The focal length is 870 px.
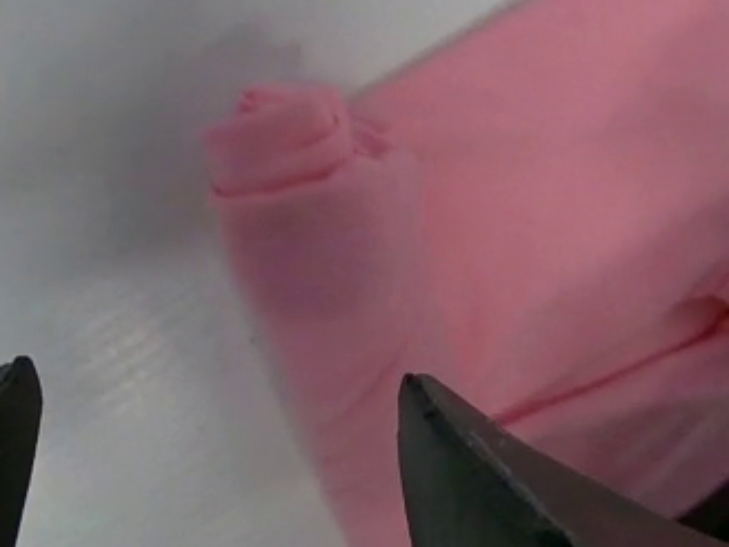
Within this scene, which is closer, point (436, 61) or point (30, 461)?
point (30, 461)

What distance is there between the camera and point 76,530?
239 mm

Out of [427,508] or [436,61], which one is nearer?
[427,508]

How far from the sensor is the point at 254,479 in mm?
257

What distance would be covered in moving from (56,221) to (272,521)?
11.3 centimetres

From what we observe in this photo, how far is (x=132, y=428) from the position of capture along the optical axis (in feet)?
0.784

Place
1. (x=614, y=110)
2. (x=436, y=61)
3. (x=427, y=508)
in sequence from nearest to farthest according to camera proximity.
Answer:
(x=427, y=508)
(x=436, y=61)
(x=614, y=110)

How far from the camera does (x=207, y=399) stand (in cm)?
24.6

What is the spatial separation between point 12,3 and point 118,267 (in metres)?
0.072

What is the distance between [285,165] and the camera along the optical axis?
0.216m

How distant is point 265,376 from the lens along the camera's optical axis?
251 mm

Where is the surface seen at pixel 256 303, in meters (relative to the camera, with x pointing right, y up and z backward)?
(-0.030, -0.008, -0.235)

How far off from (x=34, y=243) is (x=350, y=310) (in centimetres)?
8.6

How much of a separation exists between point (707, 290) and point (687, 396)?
0.117 feet

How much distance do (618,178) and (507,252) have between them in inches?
1.66

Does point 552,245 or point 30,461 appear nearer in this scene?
point 30,461

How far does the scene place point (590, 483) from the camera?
4.00 inches

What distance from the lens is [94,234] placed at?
0.222 m

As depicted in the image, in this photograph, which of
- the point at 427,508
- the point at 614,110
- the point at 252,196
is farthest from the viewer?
the point at 614,110

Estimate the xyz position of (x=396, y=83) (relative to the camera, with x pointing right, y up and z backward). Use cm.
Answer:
(0.8, 5.3, -24.6)

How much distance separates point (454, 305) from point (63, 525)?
131mm

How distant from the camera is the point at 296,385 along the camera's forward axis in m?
0.248

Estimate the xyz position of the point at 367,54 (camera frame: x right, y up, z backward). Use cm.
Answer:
(0.0, 6.0, -24.1)
